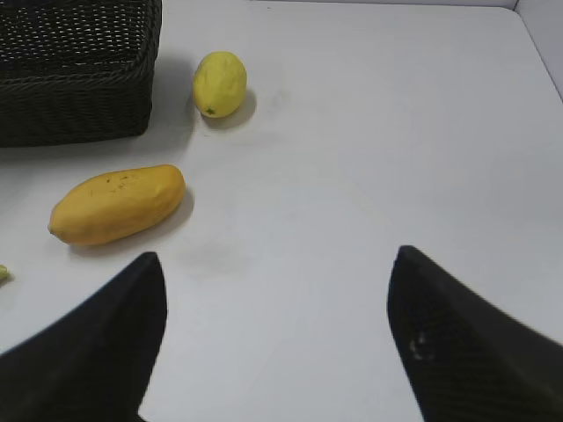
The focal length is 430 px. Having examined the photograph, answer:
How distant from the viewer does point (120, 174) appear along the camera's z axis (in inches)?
15.56

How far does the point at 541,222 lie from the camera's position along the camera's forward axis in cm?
39.7

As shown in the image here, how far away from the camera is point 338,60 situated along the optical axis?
570 millimetres

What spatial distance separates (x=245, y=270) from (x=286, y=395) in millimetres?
110

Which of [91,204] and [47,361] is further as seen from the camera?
[91,204]

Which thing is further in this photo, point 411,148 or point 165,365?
point 411,148

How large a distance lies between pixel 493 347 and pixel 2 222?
480 millimetres

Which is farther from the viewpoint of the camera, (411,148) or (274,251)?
(411,148)

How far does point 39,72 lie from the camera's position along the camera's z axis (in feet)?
1.872

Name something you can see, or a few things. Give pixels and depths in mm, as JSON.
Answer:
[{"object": "bench", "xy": [397, 132], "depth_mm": 480}]

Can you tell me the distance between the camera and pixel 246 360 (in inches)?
13.28

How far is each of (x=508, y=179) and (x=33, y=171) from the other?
1.627ft

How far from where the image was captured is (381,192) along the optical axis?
16.87 inches

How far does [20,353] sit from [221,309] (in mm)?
302

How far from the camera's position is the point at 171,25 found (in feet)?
2.088

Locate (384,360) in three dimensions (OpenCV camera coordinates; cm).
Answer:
(7.7, 12.6, 33.2)

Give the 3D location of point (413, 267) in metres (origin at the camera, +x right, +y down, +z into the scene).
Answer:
(0.032, 0.018, 0.107)

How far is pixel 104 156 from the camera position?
48.1 cm
